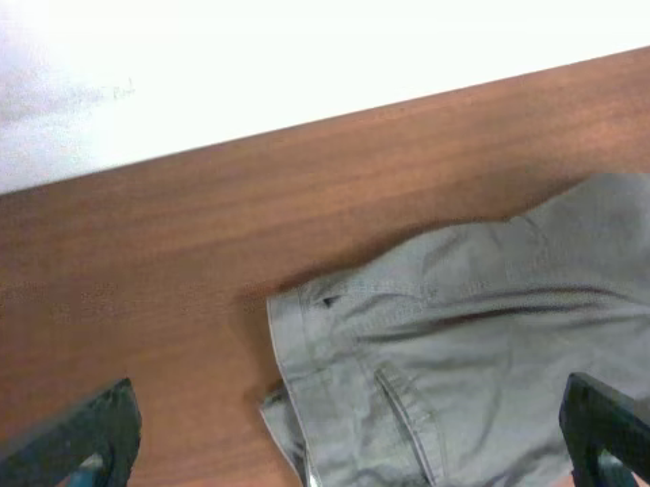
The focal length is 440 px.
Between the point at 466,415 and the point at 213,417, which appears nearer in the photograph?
the point at 466,415

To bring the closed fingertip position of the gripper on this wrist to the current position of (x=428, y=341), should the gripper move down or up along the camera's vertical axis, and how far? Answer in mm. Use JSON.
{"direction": "down", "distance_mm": 71}

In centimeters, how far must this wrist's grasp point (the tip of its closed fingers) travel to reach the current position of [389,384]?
36.9

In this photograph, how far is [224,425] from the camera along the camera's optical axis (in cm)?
47.8

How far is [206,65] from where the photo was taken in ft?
1.655

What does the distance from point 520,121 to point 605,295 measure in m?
0.263

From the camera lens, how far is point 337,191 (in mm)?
577

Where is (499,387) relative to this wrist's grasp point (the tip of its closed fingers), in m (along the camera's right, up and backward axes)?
(0.169, -0.111, -0.334)

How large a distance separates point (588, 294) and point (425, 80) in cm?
34.8

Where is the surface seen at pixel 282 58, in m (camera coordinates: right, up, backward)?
(-0.049, 0.216, -0.518)

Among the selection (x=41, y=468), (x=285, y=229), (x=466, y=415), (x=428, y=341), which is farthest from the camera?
(x=285, y=229)

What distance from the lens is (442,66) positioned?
583 mm

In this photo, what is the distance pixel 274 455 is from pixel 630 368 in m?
0.379

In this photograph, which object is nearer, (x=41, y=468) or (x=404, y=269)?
(x=41, y=468)

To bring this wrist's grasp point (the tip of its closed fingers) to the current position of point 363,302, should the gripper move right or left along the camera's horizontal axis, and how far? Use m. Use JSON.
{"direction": "right", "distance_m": 0.038}

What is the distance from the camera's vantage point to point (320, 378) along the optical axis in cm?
45.0

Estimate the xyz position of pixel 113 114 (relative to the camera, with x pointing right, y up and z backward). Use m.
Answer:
(-0.253, 0.155, -0.542)

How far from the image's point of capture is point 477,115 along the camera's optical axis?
0.604 m

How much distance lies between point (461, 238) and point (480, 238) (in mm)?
22

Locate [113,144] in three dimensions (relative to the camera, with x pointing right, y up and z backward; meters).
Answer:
(-0.274, 0.129, -0.587)

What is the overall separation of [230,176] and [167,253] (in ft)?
0.428

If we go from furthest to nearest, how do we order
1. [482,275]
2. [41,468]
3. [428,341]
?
1. [482,275]
2. [428,341]
3. [41,468]

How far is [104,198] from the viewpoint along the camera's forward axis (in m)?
0.607

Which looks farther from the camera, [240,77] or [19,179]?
[19,179]

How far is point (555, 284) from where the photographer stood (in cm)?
48.7

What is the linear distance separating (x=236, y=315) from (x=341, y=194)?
20.2cm

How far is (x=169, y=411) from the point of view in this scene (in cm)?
48.9
